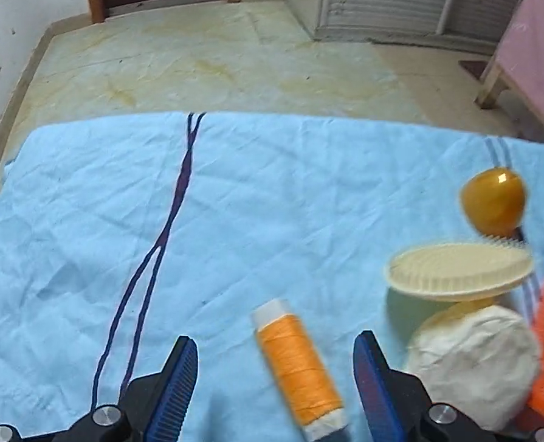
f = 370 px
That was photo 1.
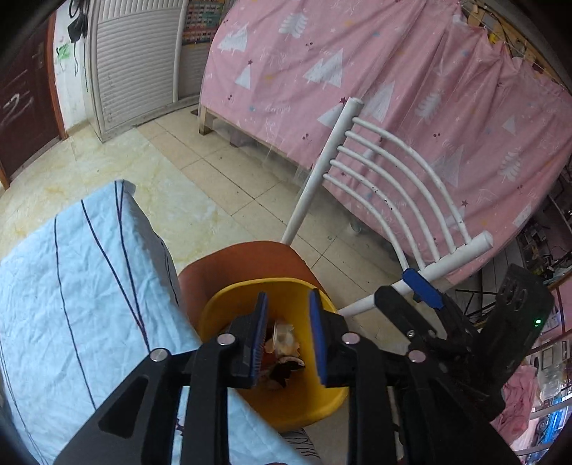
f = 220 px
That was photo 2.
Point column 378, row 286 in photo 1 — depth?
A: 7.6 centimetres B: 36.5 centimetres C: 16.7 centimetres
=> C
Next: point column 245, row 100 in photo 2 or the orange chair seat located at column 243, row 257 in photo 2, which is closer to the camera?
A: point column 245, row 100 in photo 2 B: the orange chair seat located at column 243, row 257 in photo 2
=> B
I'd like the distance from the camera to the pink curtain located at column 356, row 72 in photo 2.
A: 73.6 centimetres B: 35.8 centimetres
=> A
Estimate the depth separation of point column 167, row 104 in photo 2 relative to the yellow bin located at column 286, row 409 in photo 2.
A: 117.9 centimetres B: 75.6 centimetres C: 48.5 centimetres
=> A
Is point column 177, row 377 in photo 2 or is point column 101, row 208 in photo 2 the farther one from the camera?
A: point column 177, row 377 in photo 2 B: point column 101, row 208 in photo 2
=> B
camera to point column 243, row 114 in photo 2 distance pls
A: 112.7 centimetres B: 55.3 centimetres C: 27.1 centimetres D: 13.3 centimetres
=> A
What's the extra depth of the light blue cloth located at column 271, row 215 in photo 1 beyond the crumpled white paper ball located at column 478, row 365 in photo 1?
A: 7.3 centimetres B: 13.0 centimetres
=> A
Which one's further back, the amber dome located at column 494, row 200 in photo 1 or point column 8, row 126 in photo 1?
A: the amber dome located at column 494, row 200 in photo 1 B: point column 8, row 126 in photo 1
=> B
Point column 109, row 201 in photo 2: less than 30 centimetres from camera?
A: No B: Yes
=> B
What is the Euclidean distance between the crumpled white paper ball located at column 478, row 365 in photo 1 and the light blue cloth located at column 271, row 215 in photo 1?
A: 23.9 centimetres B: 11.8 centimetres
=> B
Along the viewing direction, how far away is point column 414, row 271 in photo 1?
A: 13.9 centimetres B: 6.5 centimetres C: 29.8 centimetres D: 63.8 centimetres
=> A
